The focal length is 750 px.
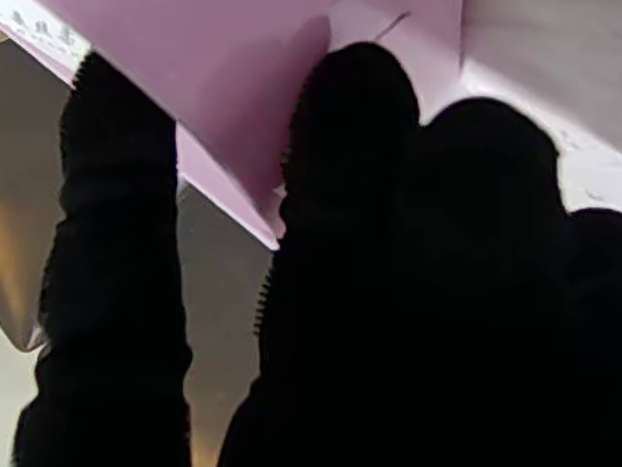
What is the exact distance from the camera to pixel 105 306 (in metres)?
0.138

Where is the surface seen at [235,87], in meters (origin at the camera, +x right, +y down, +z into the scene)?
(-0.013, -0.025, 0.127)

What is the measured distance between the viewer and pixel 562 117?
0.164 metres

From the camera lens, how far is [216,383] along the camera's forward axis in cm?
44.1

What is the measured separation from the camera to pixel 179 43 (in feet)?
0.386

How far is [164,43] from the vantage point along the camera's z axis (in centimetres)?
11.6

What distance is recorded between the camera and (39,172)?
0.531m

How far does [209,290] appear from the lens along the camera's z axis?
469 mm

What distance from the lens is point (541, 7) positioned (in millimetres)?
137

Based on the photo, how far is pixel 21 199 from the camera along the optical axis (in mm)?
522
